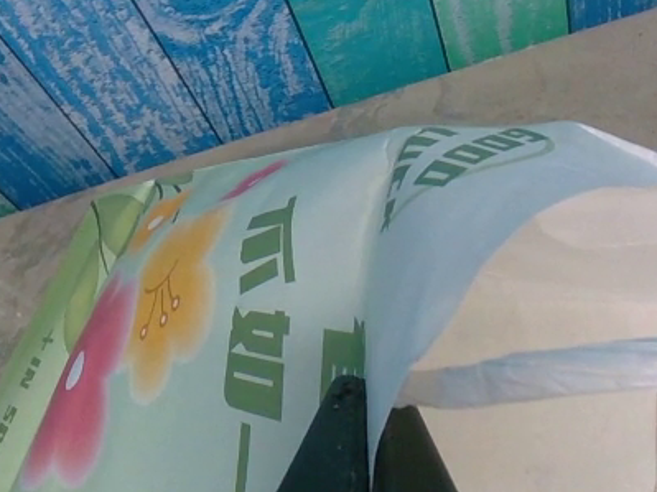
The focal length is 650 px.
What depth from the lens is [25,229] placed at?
51.9cm

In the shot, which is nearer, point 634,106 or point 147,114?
point 634,106

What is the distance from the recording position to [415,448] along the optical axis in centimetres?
7.2

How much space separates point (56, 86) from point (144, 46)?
75 millimetres

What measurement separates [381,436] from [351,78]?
1.424 feet

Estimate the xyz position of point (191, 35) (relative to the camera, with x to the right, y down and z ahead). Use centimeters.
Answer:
(-9.6, -14.8, 44.5)

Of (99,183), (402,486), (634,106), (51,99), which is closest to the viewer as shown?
(402,486)

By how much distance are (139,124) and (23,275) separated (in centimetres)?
14.0

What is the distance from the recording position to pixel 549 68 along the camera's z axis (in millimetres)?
430

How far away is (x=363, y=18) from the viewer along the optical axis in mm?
444

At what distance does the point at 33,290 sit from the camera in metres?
0.475

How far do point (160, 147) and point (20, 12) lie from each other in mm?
142

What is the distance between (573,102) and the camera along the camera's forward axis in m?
0.404

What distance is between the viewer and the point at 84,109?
487mm

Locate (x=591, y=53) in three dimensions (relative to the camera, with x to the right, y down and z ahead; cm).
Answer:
(18.2, -13.3, 42.4)

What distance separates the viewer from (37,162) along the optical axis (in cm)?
52.3

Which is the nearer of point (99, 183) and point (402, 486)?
point (402, 486)

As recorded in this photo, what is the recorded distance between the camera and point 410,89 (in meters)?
0.464

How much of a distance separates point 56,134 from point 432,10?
11.87 inches

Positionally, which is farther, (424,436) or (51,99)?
(51,99)

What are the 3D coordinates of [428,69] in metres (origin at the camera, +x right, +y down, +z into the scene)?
(0.077, -0.135, 0.480)

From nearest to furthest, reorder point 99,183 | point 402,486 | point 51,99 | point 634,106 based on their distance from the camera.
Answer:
point 402,486 < point 634,106 < point 51,99 < point 99,183

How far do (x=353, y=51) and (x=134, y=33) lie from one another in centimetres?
15.5
